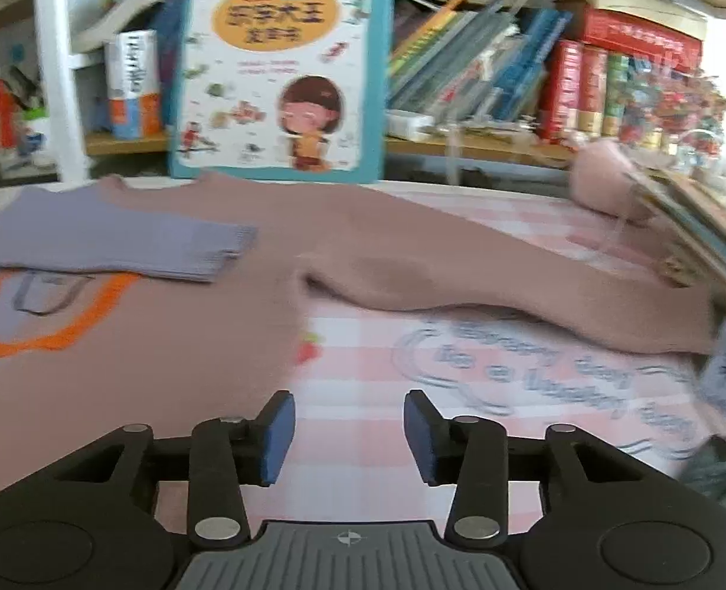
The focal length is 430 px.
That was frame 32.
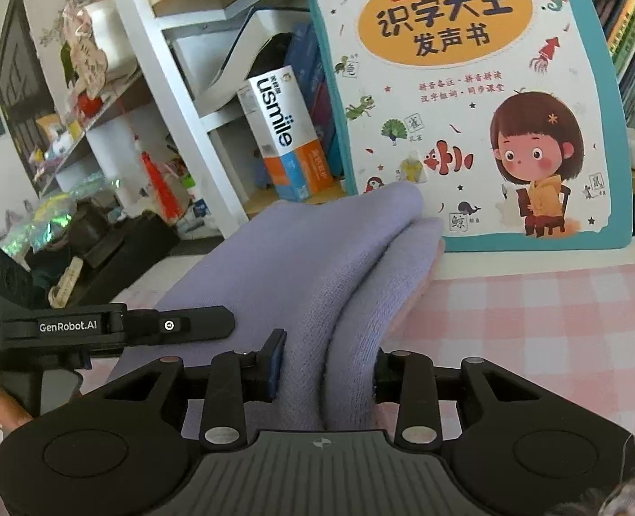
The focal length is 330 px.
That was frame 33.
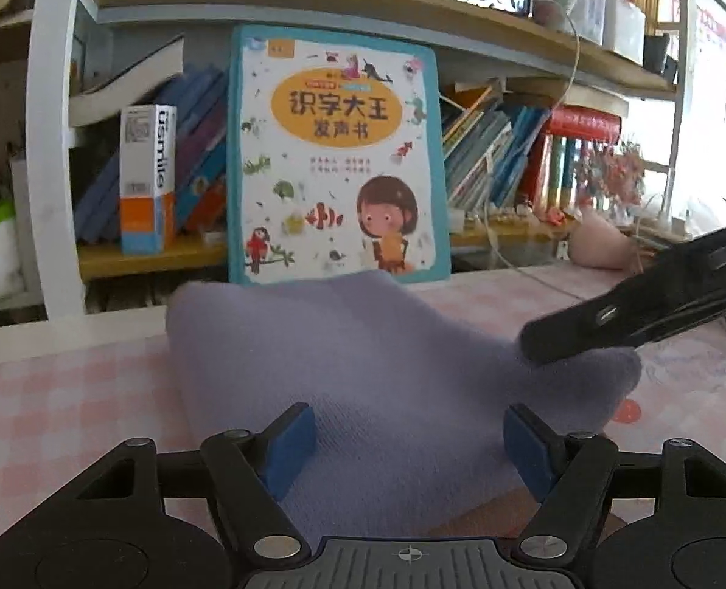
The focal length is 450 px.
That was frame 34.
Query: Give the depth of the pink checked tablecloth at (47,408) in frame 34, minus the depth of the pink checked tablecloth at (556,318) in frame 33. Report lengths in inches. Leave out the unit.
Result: 3.2
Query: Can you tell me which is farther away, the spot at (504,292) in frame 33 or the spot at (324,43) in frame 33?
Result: spot at (324,43) in frame 33
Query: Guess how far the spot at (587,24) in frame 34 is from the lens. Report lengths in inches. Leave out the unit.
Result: 19.5
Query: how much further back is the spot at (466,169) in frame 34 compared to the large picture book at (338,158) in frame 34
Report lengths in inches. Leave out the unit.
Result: 5.9
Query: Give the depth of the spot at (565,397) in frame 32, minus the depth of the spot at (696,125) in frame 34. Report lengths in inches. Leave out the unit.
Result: -17.3
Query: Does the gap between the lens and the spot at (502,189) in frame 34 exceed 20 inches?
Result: yes
